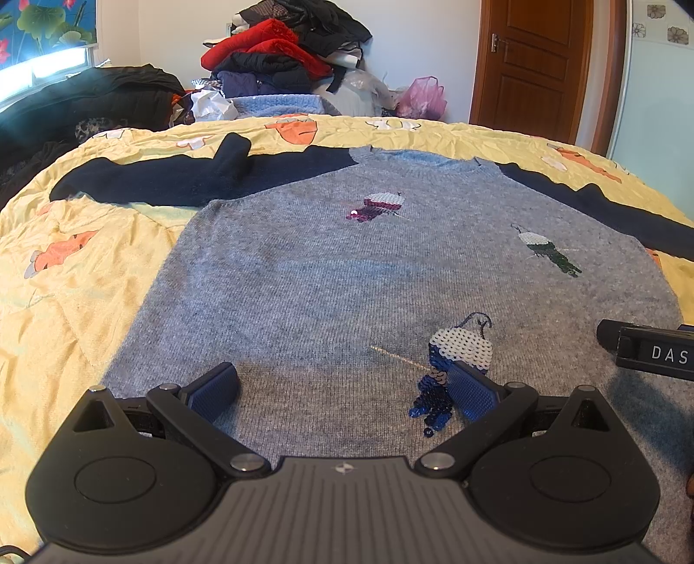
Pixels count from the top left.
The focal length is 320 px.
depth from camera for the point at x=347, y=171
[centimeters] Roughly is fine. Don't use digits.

Thirty-four centimetres

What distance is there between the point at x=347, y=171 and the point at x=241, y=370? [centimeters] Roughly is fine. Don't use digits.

Twenty-six centimetres

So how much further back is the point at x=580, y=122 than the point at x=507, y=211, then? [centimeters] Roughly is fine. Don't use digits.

One hundred forty-seven centimetres

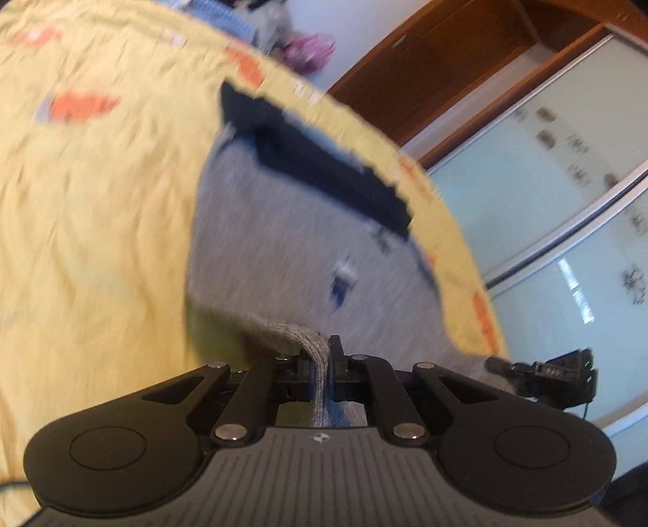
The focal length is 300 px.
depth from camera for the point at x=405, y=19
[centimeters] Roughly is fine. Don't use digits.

One hundred sixty-nine centimetres

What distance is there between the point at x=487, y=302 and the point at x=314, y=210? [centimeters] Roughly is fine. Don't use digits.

Sixty-three centimetres

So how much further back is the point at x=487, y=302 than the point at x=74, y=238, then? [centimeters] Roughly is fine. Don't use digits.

Sixty-one centimetres

